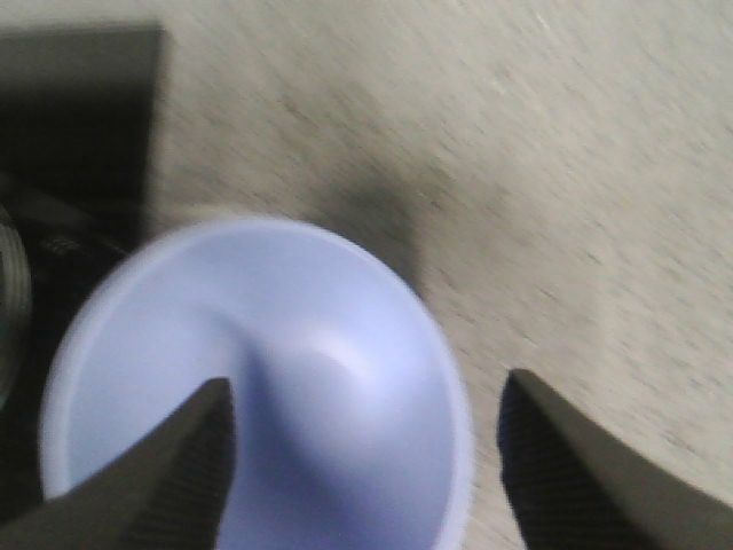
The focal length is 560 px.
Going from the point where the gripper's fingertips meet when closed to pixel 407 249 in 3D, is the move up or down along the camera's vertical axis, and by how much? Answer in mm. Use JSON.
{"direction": "up", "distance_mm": 39}

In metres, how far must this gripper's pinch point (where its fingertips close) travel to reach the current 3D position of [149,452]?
0.05

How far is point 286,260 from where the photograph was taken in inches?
8.39

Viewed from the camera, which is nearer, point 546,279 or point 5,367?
point 546,279

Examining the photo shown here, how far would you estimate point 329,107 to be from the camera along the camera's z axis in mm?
298

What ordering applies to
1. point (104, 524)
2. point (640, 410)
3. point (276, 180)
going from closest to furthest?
point (104, 524) < point (640, 410) < point (276, 180)

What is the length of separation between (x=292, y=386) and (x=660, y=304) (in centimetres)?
16.7

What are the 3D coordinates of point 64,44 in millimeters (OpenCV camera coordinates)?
(-179, -128, 330)

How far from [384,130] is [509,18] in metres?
0.09

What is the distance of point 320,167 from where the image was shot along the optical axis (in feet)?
0.95

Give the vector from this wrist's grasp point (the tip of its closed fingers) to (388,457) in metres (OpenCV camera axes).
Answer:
(0.007, 0.050, 0.119)

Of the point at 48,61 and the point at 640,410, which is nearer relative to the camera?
the point at 640,410

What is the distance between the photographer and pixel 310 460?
0.25 meters

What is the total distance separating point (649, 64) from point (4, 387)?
0.36m

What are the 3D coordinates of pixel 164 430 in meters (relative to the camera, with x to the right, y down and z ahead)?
(-0.033, 0.027, 0.091)

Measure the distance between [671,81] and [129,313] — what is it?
0.27 m

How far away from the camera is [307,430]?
0.25 metres

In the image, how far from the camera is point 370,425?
246mm

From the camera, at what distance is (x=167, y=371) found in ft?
0.73

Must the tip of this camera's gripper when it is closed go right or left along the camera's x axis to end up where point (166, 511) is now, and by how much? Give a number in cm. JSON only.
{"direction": "left", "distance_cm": 2.9}

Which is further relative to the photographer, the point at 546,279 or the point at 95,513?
the point at 546,279

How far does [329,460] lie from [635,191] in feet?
0.61

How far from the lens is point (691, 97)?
0.881 feet

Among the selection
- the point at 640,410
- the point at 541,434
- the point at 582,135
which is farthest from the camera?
the point at 582,135

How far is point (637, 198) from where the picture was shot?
261 mm

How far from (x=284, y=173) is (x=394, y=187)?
59mm

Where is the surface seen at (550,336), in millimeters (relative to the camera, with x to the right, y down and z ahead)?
(81, 33, 253)
